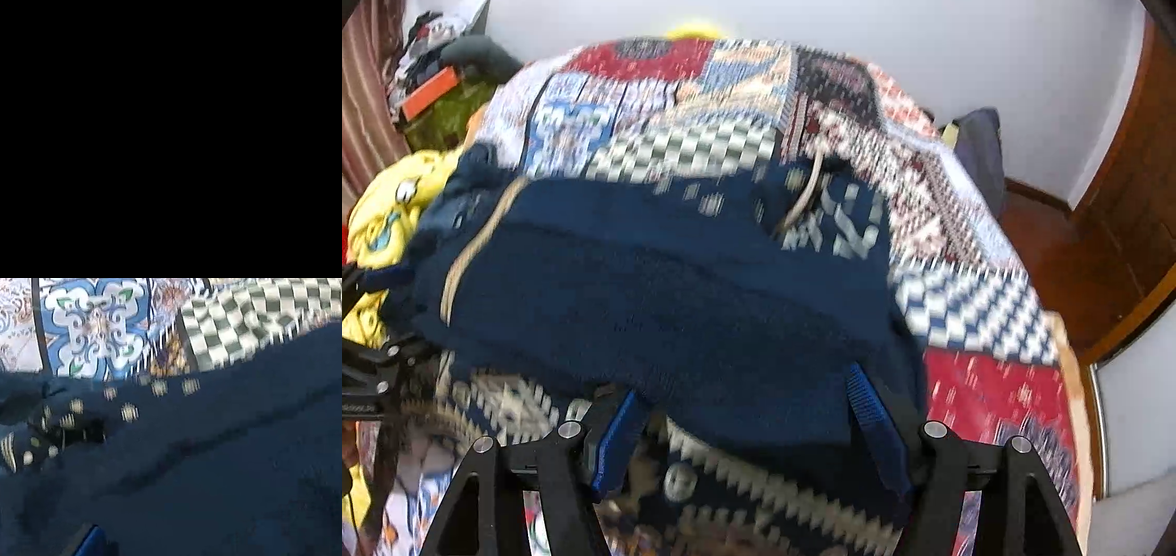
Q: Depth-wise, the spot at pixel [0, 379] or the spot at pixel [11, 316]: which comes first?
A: spot at pixel [0, 379]
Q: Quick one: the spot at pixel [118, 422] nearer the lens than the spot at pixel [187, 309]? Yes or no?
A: yes
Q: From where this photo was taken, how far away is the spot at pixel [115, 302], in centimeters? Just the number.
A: 34.1
